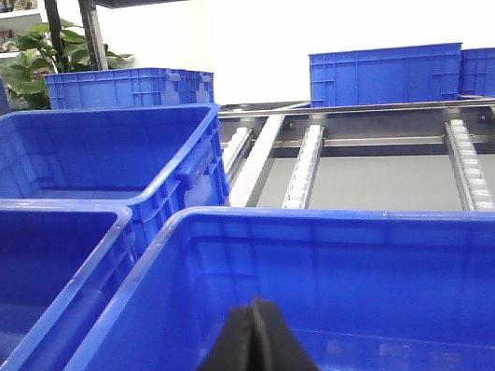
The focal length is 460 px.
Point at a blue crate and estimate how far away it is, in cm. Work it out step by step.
Location: (407, 74)
Endpoints: (311, 79), (459, 71)
Span in pixels = √((459 - 311)² + (79 - 71)²) = 148 px
Real span ≈ 42.3 cm
Depth = focal length × real span / span in pixels = 460 × 42.3 / 148 = 131.5 cm
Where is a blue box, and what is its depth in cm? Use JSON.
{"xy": [36, 272], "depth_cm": 58.5}
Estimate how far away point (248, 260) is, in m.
0.491
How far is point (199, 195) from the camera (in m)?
0.681
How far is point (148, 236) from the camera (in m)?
0.533
